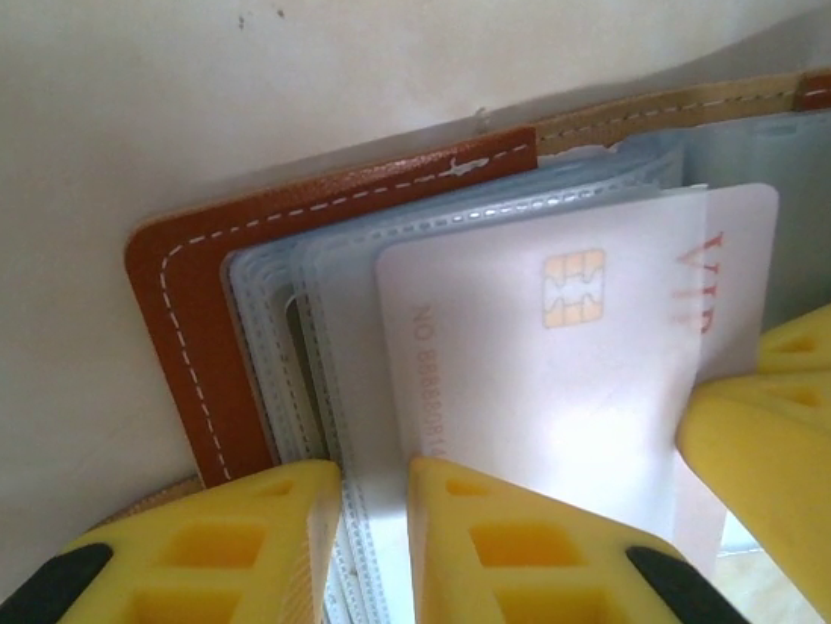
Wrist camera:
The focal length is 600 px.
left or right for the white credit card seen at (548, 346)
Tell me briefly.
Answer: Going by the photo, right.
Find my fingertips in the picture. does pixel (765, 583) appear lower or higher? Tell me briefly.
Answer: In the picture, pixel (765, 583) appears lower than the fingertips.
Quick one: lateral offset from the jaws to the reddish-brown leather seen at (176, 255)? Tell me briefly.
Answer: Probably 23 millimeters left.
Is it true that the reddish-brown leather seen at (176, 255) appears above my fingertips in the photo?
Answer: Yes.
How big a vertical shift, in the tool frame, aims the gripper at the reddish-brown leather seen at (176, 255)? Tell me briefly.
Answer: Just 41 millimeters up.
